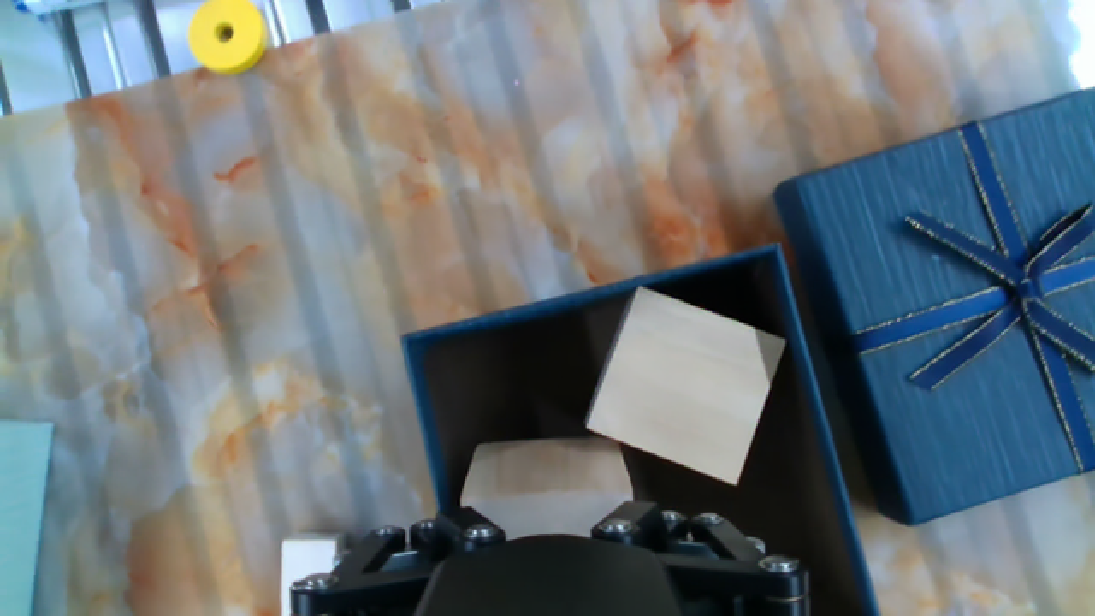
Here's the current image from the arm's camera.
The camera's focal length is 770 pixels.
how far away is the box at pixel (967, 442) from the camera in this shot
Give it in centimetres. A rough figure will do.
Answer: 32 centimetres.
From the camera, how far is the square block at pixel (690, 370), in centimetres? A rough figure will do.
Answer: 29 centimetres.
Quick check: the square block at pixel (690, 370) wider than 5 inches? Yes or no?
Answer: No.
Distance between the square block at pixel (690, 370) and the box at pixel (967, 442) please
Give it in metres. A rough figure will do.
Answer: 0.12 metres.
